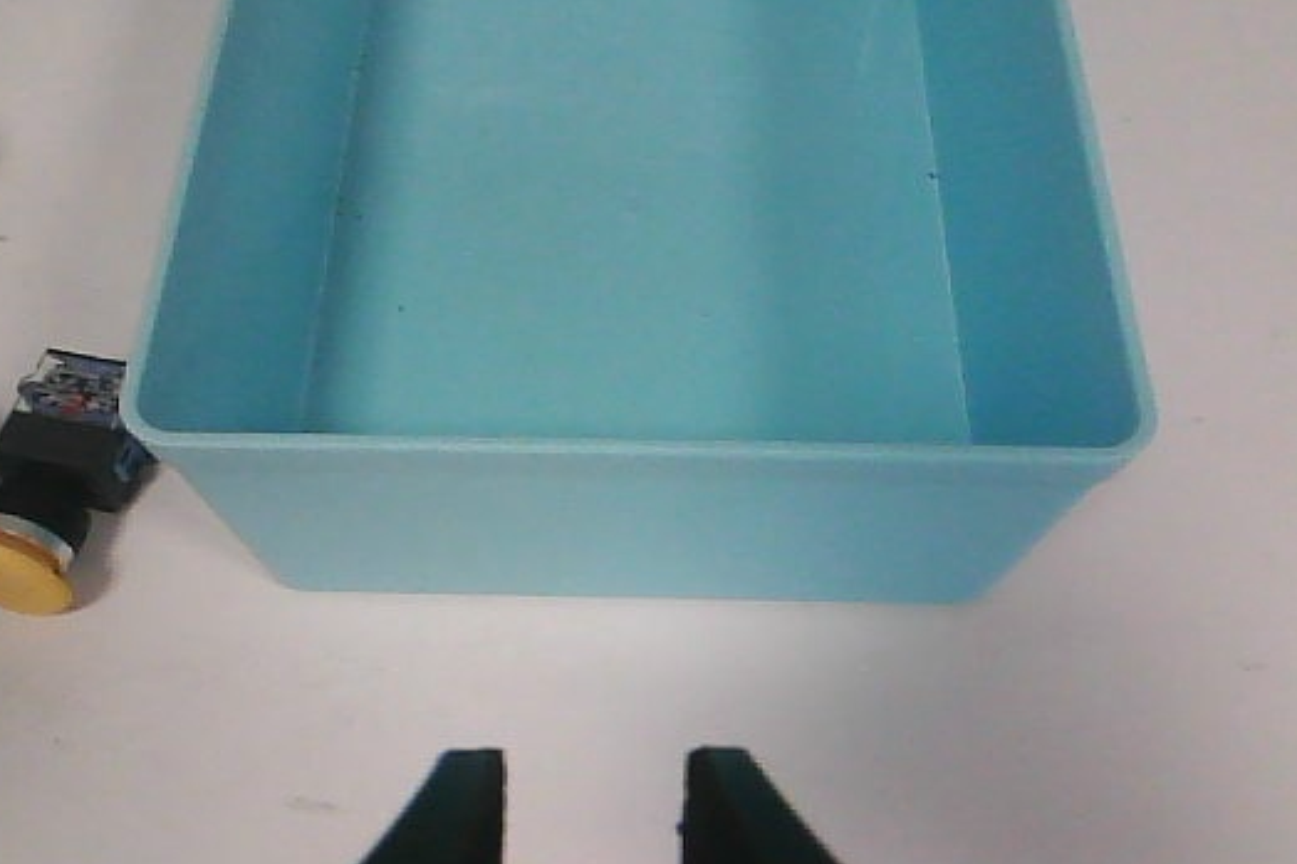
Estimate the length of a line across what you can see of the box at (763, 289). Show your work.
Actual span ≈ 23.0 cm
Opposite edges: (157, 289), (1124, 289)
Span in the image = 1124 - 157 = 967 px
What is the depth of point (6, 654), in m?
0.360
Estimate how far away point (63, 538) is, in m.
0.353
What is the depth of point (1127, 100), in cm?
45.3
